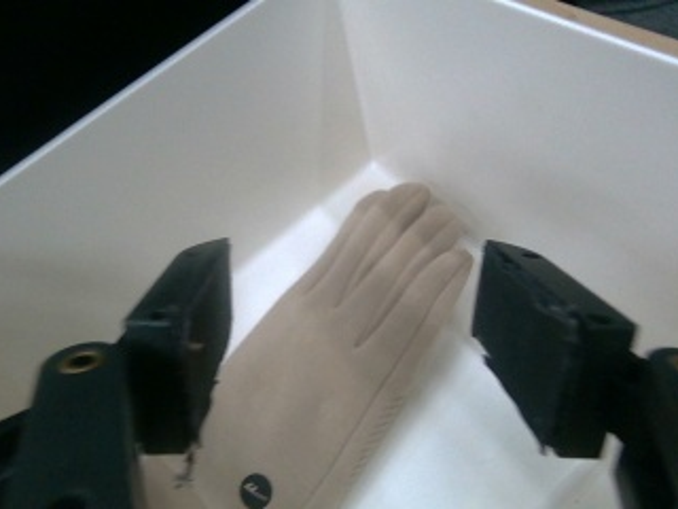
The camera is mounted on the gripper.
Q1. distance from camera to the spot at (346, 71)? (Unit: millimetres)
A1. I'd estimate 253 mm.

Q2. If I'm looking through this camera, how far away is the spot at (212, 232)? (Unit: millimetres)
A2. 260 mm, roughly.

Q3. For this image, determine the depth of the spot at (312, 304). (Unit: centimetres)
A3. Close to 24.2 cm.

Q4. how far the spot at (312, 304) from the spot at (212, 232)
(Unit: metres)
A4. Straight line: 0.072 m.

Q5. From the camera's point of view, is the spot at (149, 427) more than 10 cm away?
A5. No

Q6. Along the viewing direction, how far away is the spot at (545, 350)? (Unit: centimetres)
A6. The depth is 7.9 cm.

